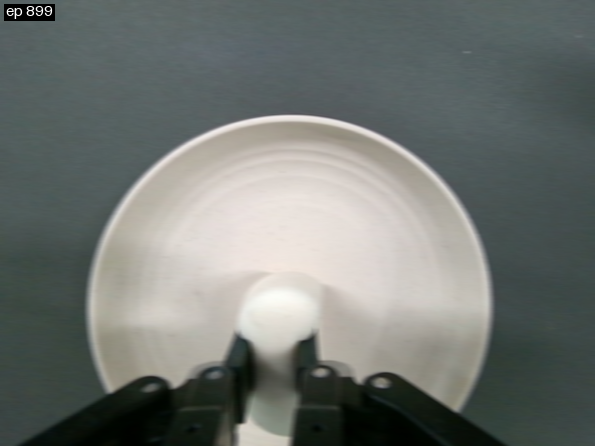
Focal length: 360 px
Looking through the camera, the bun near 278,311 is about 5.7 in away.
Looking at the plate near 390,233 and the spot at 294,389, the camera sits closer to the spot at 294,389.
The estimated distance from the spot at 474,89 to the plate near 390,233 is 3.5 in.
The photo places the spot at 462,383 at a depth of 7.2 in.
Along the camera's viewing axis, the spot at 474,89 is 7.6 in out.
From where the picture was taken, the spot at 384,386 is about 4.3 in away.
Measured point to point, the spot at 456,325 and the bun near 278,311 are 4.0 in apart.
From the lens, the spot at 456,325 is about 7.4 in away.
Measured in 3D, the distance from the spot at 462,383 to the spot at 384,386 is 3.9 in.
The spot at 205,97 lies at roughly 7.5 in from the camera.
